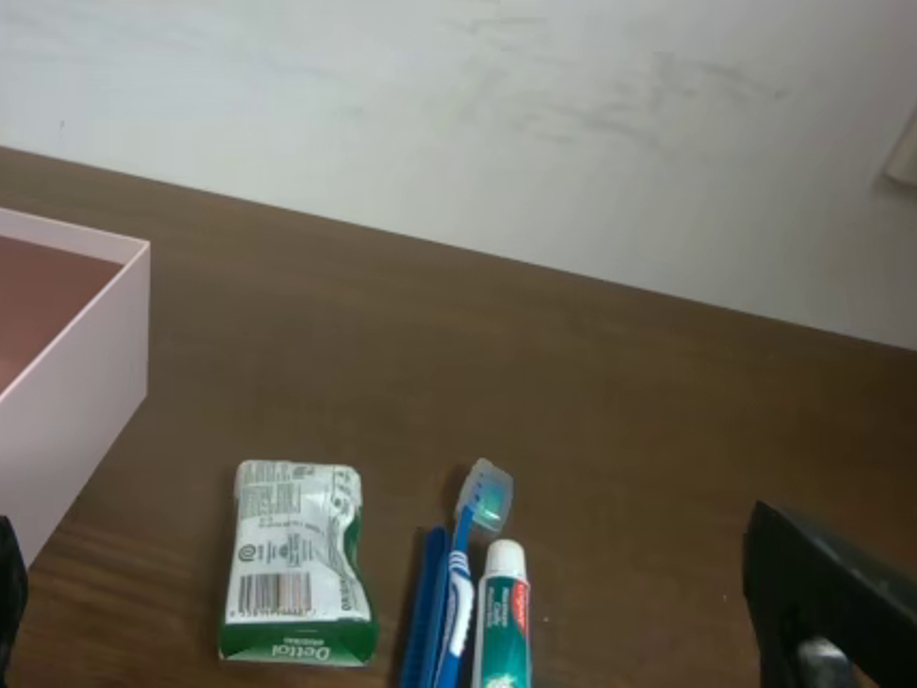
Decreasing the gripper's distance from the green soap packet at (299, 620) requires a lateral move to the left.
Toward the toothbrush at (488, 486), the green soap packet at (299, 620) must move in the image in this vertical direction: up.
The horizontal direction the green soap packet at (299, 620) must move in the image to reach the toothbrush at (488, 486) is right.
